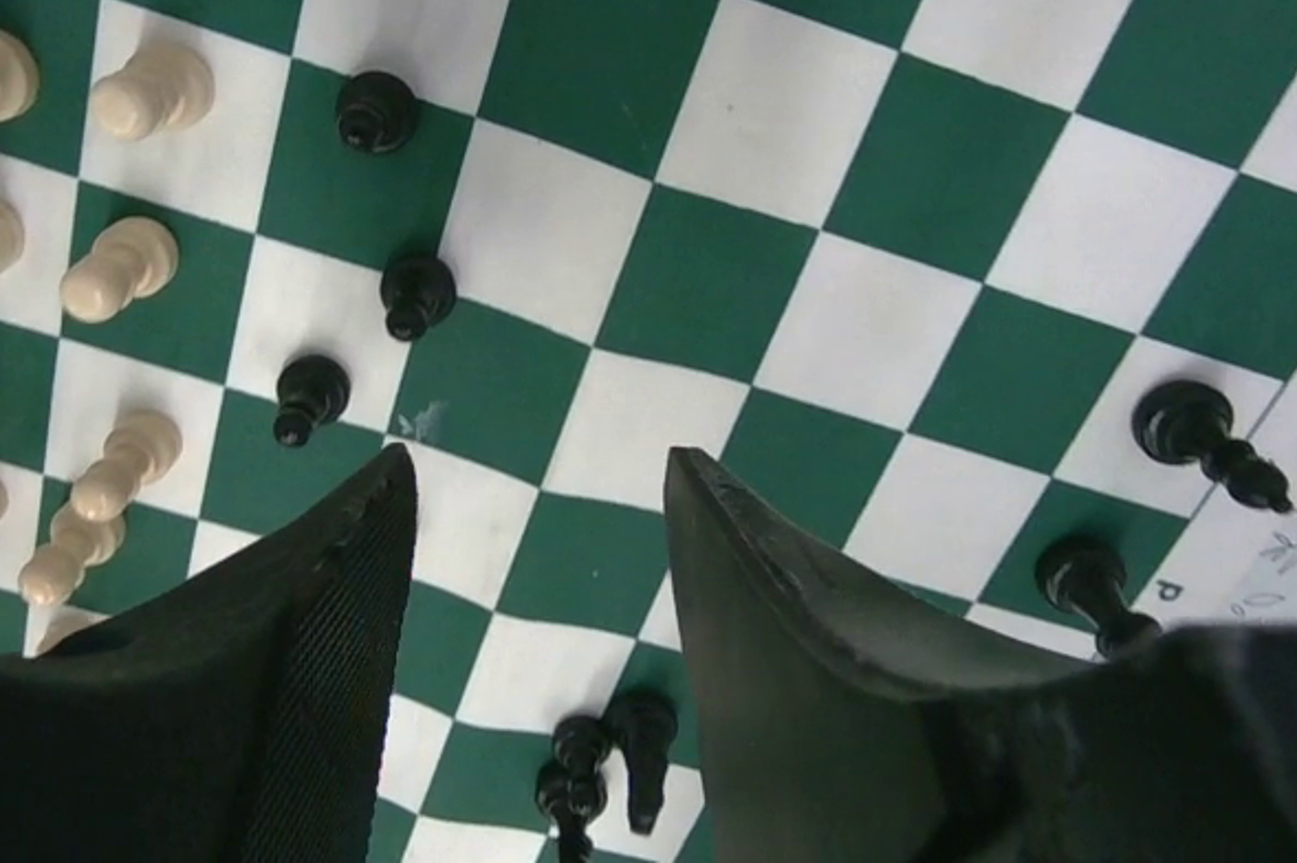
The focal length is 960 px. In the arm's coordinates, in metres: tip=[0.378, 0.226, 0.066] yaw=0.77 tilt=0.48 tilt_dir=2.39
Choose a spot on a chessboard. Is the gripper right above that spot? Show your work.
Chessboard: pixel (943, 126)
Spot straight below the gripper: (550, 327)
Gap right in the picture ≈ 0.076 m
Gap up in the picture ≈ 0.043 m
Picture right, in the arm's axes = (cos(yaw), sin(yaw)) = (cos(0.77), sin(0.77)) = (0.718, 0.696)
Picture up, in the arm's axes = (-sin(yaw), cos(yaw)) = (-0.696, 0.718)
Move = gap right × picture right + gap up × picture up = 0.076 × (0.718, 0.696) + 0.043 × (-0.696, 0.718) = (0.025, 0.084) m
Goal = tip + move = (0.378, 0.226) + (0.025, 0.084) = (0.403, 0.310) m
Distance to move = √(0.025² + 0.084²) = 0.088 m
Lined up (within 0.02 m)? 0.088 ≥ 0.02, so no
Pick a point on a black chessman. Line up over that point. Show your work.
Black chessman: pixel (1181, 412)
Spot straight below the gripper: (550, 327)
Gap right in the picture ≈ 0.135 m
Gap up in the picture ≈ -0.017 m
Picture right, in the arm's axes = (cos(yaw), sin(yaw)) = (cos(0.77), sin(0.77)) = (0.718, 0.696)
Picture up, in the arm's axes = (-sin(yaw), cos(yaw)) = (-0.696, 0.718)
Move = gap right × picture right + gap up × picture up = 0.135 × (0.718, 0.696) + (-0.017) × (-0.696, 0.718) = (0.109, 0.082) m
Goal = tip + move = (0.378, 0.226) + (0.109, 0.082) = (0.487, 0.308) m
Distance to move = √(0.109² + 0.082²) = 0.136 m
Lined up before the move (within 0.02 m)? 0.136 ≥ 0.02, so no
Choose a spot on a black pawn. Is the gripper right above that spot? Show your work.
Black pawn: pixel (313, 384)
Spot straight below the gripper: (550, 327)
Gap right in the picture ≈ -0.050 m
Gap up in the picture ≈ -0.010 m
Picture right, in the arm's axes = (cos(yaw), sin(yaw)) = (cos(0.77), sin(0.77)) = (0.718, 0.696)
Picture up, in the arm's axes = (-sin(yaw), cos(yaw)) = (-0.696, 0.718)
Move = gap right × picture right + gap up × picture up = -0.050 × (0.718, 0.696) + (-0.010) × (-0.696, 0.718) = (-0.029, -0.042) m
Goal = tip + move = (0.378, 0.226) + (-0.029, -0.042) = (0.349, 0.184) m
Distance to move = √((-0.029)² + (-0.042)²) = 0.051 m
Lined up (within 0.02 m)? 0.051 ≥ 0.02, so no
